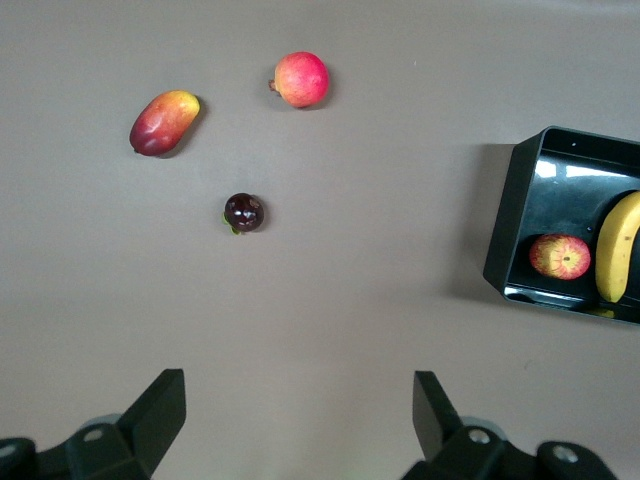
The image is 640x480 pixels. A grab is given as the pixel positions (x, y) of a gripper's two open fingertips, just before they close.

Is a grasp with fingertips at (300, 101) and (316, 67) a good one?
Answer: No

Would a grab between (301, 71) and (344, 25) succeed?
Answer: No

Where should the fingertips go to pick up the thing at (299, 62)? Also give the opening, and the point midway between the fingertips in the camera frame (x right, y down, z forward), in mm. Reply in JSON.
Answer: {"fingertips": [[279, 100], [320, 55]], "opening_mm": 88, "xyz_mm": [-34, -243, 565]}

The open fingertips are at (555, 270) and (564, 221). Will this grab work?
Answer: No

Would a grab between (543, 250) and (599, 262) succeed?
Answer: No

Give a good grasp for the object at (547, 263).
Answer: [[546, 282], [565, 227]]

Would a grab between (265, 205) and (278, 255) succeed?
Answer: No

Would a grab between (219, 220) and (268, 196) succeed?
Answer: Yes

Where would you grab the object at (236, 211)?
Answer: [[240, 187], [250, 237]]

